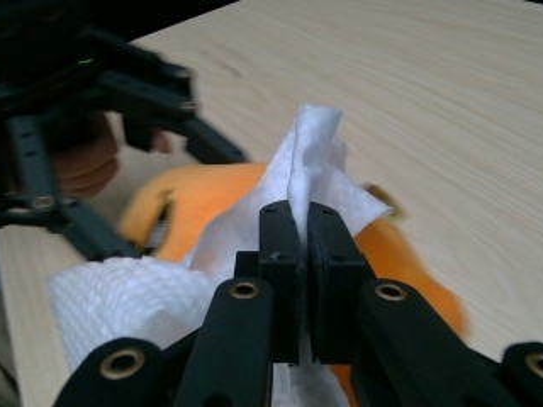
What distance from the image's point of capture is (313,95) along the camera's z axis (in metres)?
0.351

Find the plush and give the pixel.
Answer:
(214, 204)

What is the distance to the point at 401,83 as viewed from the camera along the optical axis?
0.348 metres

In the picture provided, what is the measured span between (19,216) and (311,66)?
321 mm

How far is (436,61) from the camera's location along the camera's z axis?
369mm

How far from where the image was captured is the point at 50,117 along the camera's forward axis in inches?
6.82

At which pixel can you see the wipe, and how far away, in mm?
[307,170], 101 mm

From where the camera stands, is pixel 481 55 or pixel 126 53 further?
pixel 481 55

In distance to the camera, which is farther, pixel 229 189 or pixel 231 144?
pixel 231 144

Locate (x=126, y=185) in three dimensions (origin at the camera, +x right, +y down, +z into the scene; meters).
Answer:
(-0.117, -0.014, 0.294)

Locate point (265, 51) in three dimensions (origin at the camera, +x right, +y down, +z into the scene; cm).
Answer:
(-0.7, -17.6, 42.6)

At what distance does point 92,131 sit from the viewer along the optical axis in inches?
8.06

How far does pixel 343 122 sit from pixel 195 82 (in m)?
0.175

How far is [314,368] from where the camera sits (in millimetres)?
82

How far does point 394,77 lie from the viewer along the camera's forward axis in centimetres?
35.8

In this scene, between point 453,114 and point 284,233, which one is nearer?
point 284,233

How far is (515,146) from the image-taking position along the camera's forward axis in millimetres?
275

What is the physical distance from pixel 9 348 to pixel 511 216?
1.275ft

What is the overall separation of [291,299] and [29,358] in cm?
20.0
